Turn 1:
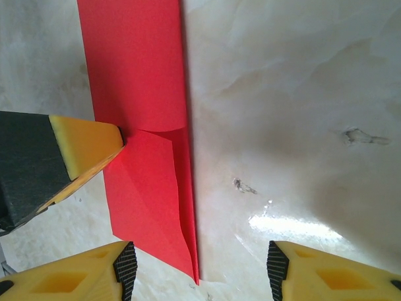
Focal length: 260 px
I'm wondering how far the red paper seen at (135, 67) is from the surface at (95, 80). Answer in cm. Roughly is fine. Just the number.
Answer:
5
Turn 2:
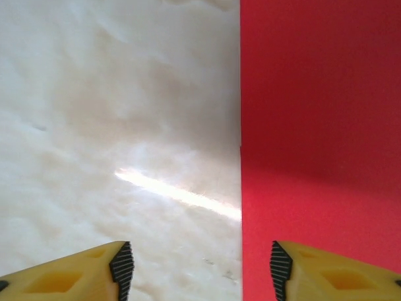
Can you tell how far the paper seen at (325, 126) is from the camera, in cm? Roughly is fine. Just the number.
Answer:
13
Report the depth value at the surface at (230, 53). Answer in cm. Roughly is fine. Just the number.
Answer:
13
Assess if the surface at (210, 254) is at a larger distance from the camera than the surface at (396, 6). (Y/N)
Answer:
Y
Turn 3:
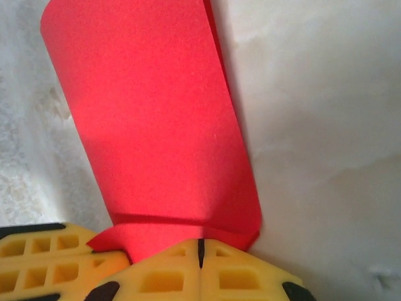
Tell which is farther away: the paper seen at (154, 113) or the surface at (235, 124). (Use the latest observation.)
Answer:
paper seen at (154, 113)
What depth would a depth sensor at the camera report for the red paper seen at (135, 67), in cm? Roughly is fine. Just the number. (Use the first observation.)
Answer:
15
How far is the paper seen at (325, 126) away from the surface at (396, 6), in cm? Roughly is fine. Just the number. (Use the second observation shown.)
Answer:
6
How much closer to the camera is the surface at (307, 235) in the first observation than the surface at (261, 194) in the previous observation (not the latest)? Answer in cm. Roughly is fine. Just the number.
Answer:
4
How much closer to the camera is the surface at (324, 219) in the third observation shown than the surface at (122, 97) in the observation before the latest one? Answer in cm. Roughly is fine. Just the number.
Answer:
8
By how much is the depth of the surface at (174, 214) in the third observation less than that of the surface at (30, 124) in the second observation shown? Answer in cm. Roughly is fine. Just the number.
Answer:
7
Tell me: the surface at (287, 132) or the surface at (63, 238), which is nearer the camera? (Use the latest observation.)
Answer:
surface at (287, 132)
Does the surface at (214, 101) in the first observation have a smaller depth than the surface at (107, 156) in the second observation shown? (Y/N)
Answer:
Y
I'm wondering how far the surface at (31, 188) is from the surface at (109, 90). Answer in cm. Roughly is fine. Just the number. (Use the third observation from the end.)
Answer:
8
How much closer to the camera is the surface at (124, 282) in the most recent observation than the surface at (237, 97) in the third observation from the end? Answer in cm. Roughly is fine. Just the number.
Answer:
5
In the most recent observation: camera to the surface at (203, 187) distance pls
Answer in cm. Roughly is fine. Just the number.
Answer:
9
